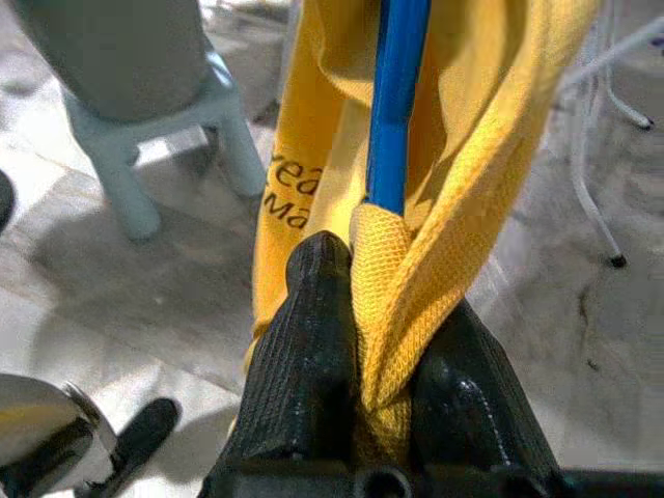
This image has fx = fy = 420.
- Distance between the point at (149, 305) and the point at (461, 249) please
(Unit: millimeters)
- 875 millimeters
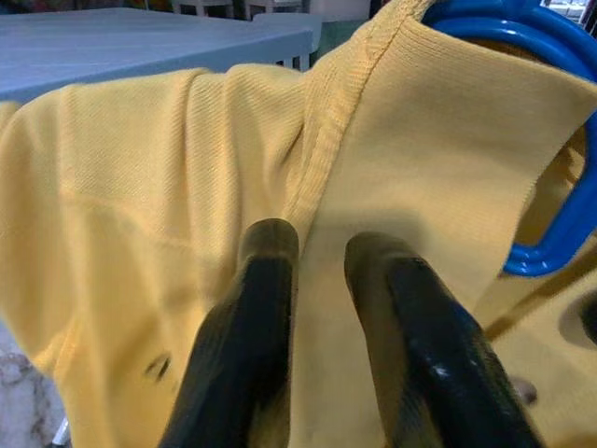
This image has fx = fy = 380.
- Distance between the point at (190, 215) and the point at (39, 225) please
(Unit: millimeters)
- 85 millimeters
